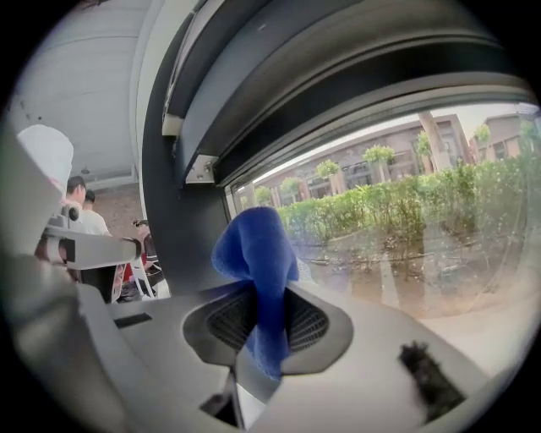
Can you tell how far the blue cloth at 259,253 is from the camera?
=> It's 3.7 inches away.
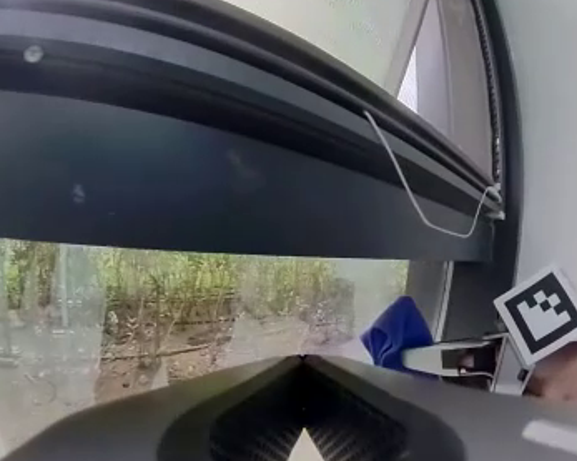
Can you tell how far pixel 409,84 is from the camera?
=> It's 22.0 inches away.
